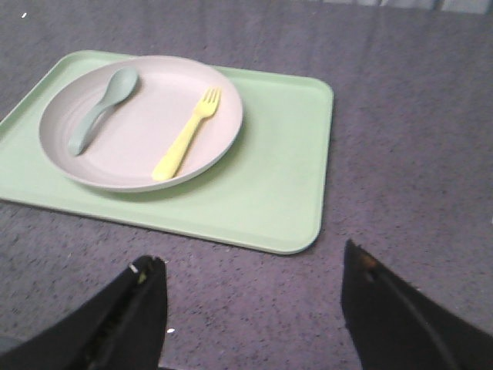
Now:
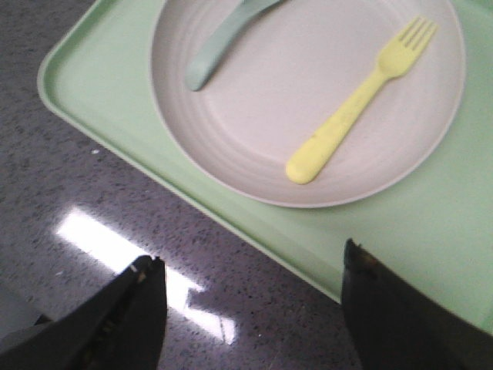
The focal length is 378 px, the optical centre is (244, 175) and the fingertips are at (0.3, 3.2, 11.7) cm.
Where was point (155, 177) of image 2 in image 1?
[59, 212]
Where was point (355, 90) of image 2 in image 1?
[184, 126]
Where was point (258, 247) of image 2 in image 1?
[147, 231]
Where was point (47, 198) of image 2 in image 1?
out of view
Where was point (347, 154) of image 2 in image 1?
[192, 160]
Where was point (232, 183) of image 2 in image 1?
[119, 196]
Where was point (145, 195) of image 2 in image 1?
[53, 226]
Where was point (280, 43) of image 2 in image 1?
[131, 118]
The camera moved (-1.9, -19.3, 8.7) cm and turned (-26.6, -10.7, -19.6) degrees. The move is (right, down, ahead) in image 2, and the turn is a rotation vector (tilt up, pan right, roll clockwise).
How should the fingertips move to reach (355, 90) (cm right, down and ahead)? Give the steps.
In image 1: (184, 126)
Lens distortion: small
With the camera's turn undone = (184, 126) rotated by (26.6, 10.7, 19.6) degrees = (308, -84)
Disparity in y = -84 - 90 = -174 px
Pixels from centre = -84 - 175 = -259 px
Depth = (focal length * move down - pixels from centre * move ahead) / disparity = (378 * (-19.3) - (-259) * 8.7) / (-174) = (-7295.4 - (-2253.3)) / (-174) = -5042.1 / (-174) = 29.0 cm
Right of the camera = (x - centre x) * depth / focal length = (355 - 244) * 29.0 / 378 = 8.5 cm
Down from the camera = (y - centre y) * depth / focal length = (90 - 175) * 29.0 / 378 = -6.5 cm
Offset = (right, down, depth) - fingertips = (8.5, -6.5, 29.0) - (0.3, 3.2, 11.7) = (8.2, -9.7, 17.3) cm
Between the fingers? no
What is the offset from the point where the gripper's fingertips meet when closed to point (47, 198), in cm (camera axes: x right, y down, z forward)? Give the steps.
In image 1: out of view, so can't triangulate
Depth ~ 28.3 cm
Right of the camera ~ -14.6 cm
Down from the camera ~ 1.7 cm
Offset = (right, down, depth) - fingertips = (-14.6, 1.7, 28.3) - (0.3, 3.2, 11.7) = (-14.9, -1.5, 16.6) cm
Between the fingers? no
